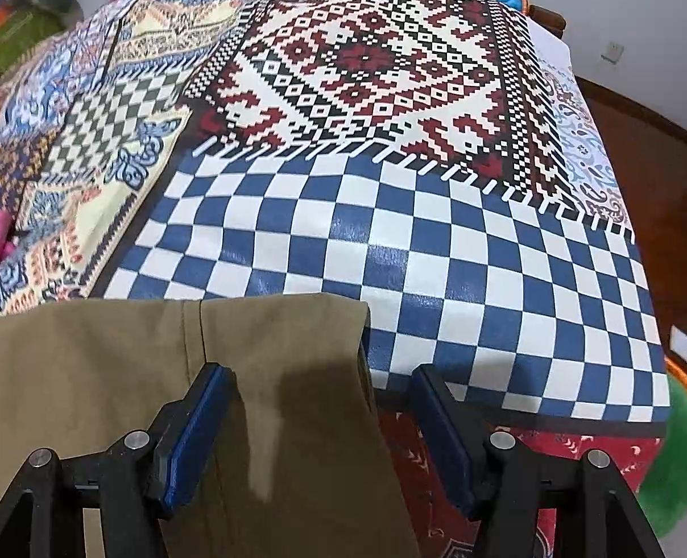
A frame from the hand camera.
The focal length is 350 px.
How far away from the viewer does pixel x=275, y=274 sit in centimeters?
roughly 14.1 cm
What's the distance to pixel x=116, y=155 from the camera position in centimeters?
roughly 15.8 cm
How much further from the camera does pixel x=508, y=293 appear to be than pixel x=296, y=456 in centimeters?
roughly 2.8 cm
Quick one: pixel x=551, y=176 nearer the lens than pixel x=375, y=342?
no
